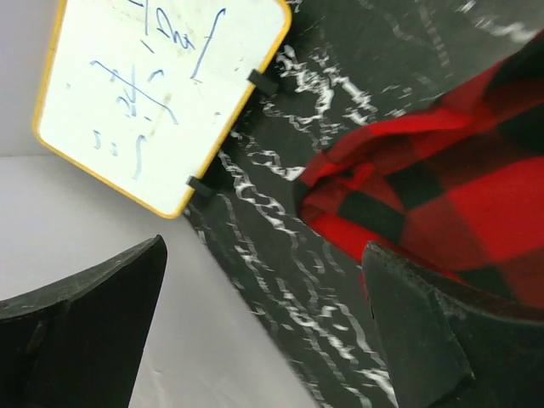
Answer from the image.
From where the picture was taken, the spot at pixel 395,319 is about eleven centimetres away.
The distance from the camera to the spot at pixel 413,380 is ten centimetres.
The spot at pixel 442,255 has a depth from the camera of fifteen centimetres.
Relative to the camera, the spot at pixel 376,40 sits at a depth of twenty-nine centimetres.
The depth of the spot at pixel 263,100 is thirty-seven centimetres.
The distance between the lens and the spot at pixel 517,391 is six centimetres.
